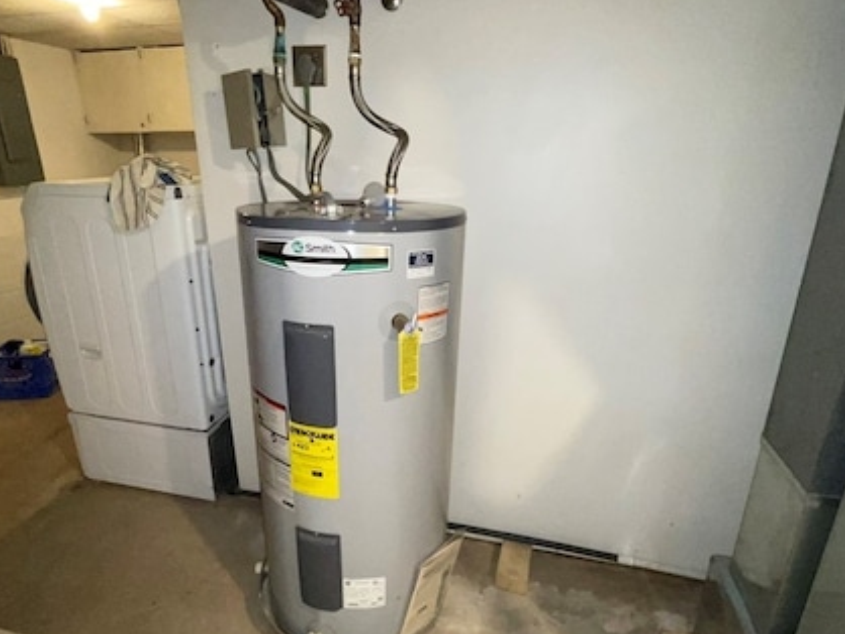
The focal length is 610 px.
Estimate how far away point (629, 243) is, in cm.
171.8
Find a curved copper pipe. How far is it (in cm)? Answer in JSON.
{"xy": [360, 99], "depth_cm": 153.0}
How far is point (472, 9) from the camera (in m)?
1.635
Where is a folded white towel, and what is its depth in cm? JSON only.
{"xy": [144, 190], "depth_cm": 196.9}
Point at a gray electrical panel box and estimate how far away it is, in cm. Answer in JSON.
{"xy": [253, 110], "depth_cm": 178.5}
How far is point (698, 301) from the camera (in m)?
1.719
